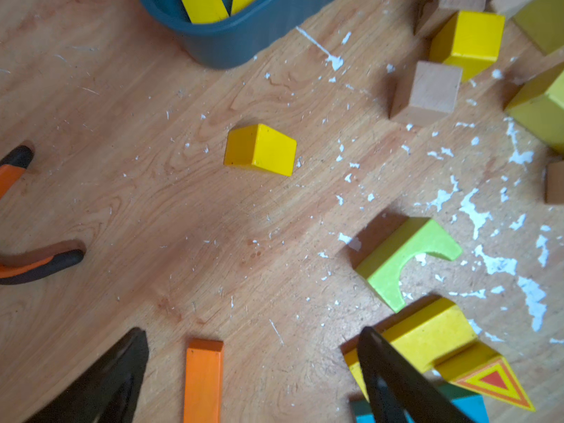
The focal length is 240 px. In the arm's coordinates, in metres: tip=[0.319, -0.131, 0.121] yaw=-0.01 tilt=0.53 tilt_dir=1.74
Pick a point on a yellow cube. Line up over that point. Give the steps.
Yellow cube: pixel (259, 149)
Going straight down, the gripper lands at: (263, 276)
Offset right in the image ≈ -0.001 m
Offset up in the image ≈ 0.092 m
Image right, in the arm's axes = (cos(yaw), sin(yaw)) = (cos(-0.01), sin(-0.01)) = (1.000, -0.010)
Image up, in the arm's axes = (-sin(yaw), cos(yaw)) = (0.010, 1.000)
Move = offset right · image right + offset up · image up = -0.001 · (1.000, -0.010) + 0.092 · (0.010, 1.000) = (0.000, 0.092) m
Target = tip + move = (0.319, -0.131) + (0.000, 0.092) = (0.319, -0.039) m
Distance to move = √(0.000² + 0.092²) = 0.092 m
Lined up to begin with (within 0.02 m)? 0.092 ≥ 0.02, so no
